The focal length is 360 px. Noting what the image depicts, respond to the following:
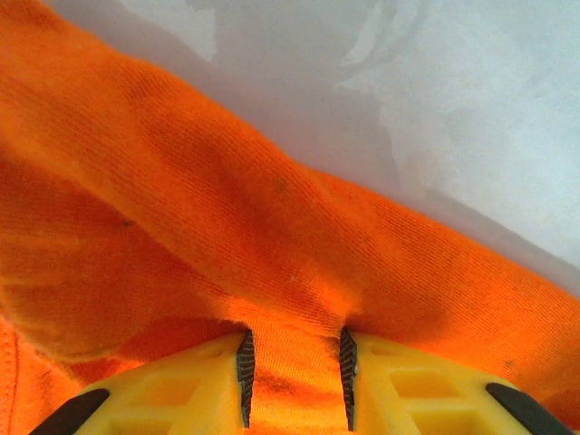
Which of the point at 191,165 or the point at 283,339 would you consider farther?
the point at 283,339

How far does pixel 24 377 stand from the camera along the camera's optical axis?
0.284 feet

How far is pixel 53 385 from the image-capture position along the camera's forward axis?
88 millimetres

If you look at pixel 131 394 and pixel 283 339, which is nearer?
pixel 131 394

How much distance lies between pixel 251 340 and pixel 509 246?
0.069m

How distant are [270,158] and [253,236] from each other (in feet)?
0.050

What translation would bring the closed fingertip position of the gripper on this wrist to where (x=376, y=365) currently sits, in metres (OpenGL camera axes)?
(0.016, 0.005, 0.023)

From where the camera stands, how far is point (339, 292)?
0.247 feet

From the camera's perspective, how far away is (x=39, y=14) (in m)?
0.056

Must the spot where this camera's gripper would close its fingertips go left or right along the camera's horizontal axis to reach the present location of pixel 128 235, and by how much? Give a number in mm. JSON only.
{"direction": "left", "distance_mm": 33}

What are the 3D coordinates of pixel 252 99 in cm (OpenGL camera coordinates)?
(-0.7, 2.2, -6.7)

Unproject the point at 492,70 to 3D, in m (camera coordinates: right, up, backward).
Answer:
(0.038, 0.027, -0.066)

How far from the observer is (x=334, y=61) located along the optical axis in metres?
0.064

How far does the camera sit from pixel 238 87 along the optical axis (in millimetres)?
66

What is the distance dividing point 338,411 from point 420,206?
6.4cm

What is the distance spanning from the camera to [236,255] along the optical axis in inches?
2.61

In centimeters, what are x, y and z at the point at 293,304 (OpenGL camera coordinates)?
(0.1, -1.8, -7.4)

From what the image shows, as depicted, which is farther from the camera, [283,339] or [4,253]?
[283,339]

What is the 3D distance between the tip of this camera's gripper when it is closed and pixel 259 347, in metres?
0.012

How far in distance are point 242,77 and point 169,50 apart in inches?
0.53

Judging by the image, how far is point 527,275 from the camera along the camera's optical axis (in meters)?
0.081

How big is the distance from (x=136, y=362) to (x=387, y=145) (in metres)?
0.072

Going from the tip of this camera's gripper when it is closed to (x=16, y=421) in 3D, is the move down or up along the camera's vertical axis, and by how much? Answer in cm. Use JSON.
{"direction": "down", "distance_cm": 2.0}

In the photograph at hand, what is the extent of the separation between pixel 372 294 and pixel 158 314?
1.80 inches

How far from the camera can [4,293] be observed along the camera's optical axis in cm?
6.3
